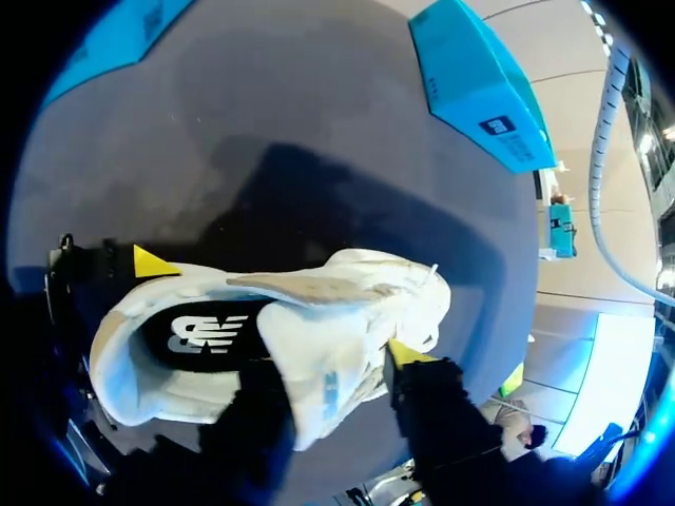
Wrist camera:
Query: Give the 3D distance separating the point at [408, 80] and the point at [236, 242]. Use centimetres. Answer in JSON.
Result: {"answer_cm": 33.1}
Query: In terms of depth, which comes first from the camera: the point at [307, 89] or the point at [180, 247]? Answer in JSON.
Result: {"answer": "point at [180, 247]"}
Query: Which of the two, the point at [408, 80] or the point at [258, 152], is further from the camera? Answer in JSON.
Result: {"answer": "point at [408, 80]"}
Query: Find the depth of the point at [468, 269]. Use centimetres. Answer in JSON.
Result: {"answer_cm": 32.9}
Query: Estimate the distance between the camera and the point at [236, 242]. Use centimetres. Answer in JSON.
Result: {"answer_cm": 16.4}
Query: I'd like the distance from the camera to the point at [493, 254]. Use centimetres. Answer in JSON.
Result: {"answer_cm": 37.8}
Query: What's the 3D distance the point at [493, 254] to the point at [258, 152] in centimetres? Answer in JSON.
Result: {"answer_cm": 42.6}
